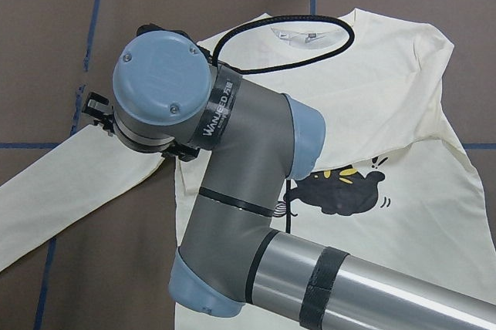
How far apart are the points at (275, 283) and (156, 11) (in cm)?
72.4
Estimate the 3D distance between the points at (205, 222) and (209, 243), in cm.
2.0
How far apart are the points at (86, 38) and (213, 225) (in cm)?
66.7
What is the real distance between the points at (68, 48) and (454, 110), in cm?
69.5
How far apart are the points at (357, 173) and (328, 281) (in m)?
0.438
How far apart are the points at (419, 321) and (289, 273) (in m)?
0.118
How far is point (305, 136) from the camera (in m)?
0.501
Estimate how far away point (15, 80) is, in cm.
93.7
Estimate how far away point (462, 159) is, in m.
0.887
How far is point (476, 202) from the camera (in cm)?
86.1
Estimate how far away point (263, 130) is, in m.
0.488
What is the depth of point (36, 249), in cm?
82.8
